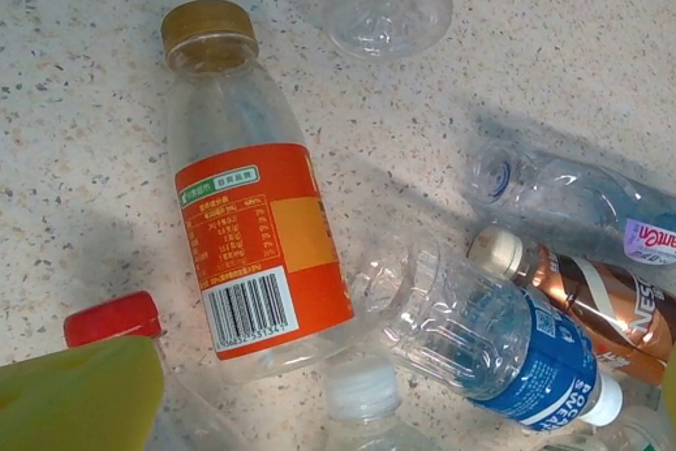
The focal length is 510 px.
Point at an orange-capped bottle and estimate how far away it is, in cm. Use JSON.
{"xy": [278, 306], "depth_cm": 18.5}
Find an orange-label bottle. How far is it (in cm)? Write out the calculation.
Position in the image: (263, 250)
Endpoints: (234, 151), (287, 341)
Span in pixels = √((287 − 234)² + (341 − 151)²) = 197 px
True span ≈ 7.4 cm
Depth = focal length × true span ÷ span in pixels = 510 × 7.4 ÷ 197 = 19.2 cm
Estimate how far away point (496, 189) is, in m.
0.284
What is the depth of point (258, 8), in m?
0.270
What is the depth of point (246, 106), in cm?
20.7
